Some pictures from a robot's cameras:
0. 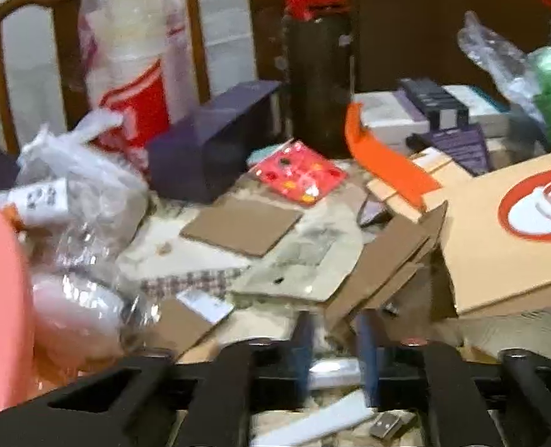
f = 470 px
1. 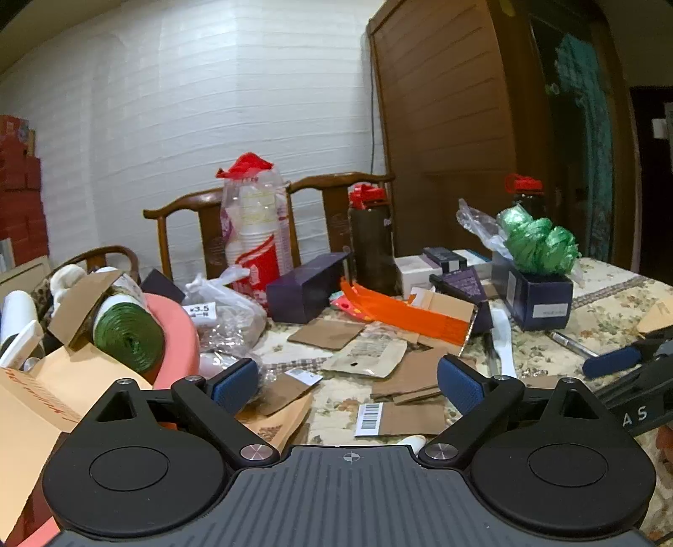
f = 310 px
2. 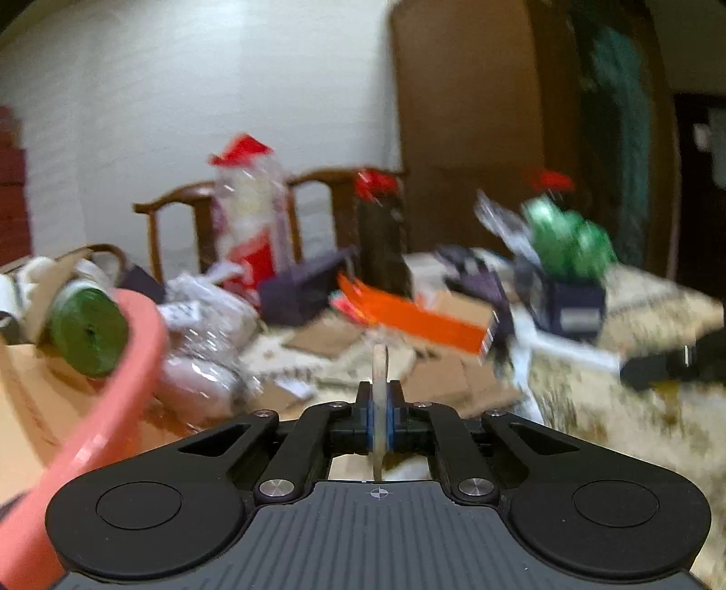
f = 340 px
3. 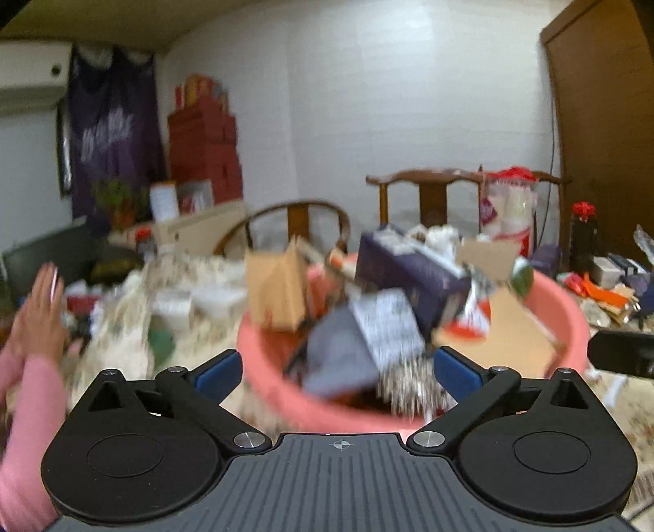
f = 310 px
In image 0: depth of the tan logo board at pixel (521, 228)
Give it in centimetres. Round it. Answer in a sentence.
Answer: From the lens, the tan logo board at pixel (521, 228) is about 21 cm away.
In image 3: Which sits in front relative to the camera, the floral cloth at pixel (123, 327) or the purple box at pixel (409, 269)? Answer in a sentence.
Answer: Between the purple box at pixel (409, 269) and the floral cloth at pixel (123, 327), the nearer to the camera turns out to be the purple box.
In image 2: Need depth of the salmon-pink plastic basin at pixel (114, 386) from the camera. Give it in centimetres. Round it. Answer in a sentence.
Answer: Along the camera's viewing axis, the salmon-pink plastic basin at pixel (114, 386) is 10 cm out.
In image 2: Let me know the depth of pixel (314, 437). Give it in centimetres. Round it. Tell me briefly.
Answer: Pixel (314, 437) is at a depth of 8 cm.
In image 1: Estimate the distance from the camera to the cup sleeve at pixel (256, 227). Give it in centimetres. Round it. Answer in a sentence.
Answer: By my estimate, the cup sleeve at pixel (256, 227) is 43 cm from the camera.
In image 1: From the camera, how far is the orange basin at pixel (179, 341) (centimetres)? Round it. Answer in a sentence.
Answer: The orange basin at pixel (179, 341) is at a depth of 16 cm.
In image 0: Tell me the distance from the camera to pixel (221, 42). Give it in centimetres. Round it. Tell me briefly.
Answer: Measured from the camera, pixel (221, 42) is 125 cm away.
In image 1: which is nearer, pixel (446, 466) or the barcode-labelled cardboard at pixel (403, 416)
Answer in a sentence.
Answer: Looking at pixel (446, 466) and the barcode-labelled cardboard at pixel (403, 416), the camera sits closer to pixel (446, 466).
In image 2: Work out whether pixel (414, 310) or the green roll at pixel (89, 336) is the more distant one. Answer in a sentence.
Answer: Ranking pixel (414, 310) and the green roll at pixel (89, 336) by depth, the farther comes out as pixel (414, 310).
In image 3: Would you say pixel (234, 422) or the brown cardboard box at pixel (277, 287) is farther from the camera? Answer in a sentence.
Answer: Comparing pixel (234, 422) with the brown cardboard box at pixel (277, 287), the object at greater depth is the brown cardboard box at pixel (277, 287).
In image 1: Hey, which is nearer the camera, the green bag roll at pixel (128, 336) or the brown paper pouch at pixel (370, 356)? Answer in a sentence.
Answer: Looking at the green bag roll at pixel (128, 336) and the brown paper pouch at pixel (370, 356), the camera sits closer to the green bag roll.
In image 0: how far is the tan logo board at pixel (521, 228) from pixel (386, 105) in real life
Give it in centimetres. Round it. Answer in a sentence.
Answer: In the real scene, pixel (386, 105) and the tan logo board at pixel (521, 228) are separated by 27 cm, point to point.
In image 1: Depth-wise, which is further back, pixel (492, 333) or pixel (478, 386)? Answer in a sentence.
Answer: Of pixel (492, 333) and pixel (478, 386), the more remote from the camera is pixel (492, 333).
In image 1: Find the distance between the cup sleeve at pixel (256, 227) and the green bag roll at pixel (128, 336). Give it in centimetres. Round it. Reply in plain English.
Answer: Straight-line distance, the cup sleeve at pixel (256, 227) to the green bag roll at pixel (128, 336): 30 cm.
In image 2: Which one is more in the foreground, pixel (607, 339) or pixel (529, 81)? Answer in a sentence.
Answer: Comparing how far pixel (607, 339) and pixel (529, 81) are from the camera, the nearer is pixel (607, 339).
